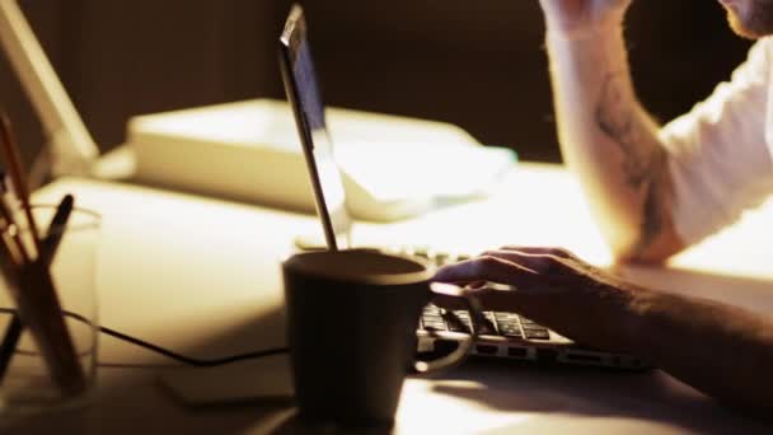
If I'm looking through this camera, how far away is the laptop keyboard seen at x=463, y=316? Round it.
42 inches
which is nearer, the dark coffee mug seen at x=359, y=331 or pixel x=509, y=274
The dark coffee mug seen at x=359, y=331
As seen in the photo, which lies farther from the camera: pixel x=131, y=365 or pixel x=637, y=178?
Pixel x=637, y=178
How far off is the cable on desk seen at x=192, y=359 from whoever took this picture? Round it.
39 inches
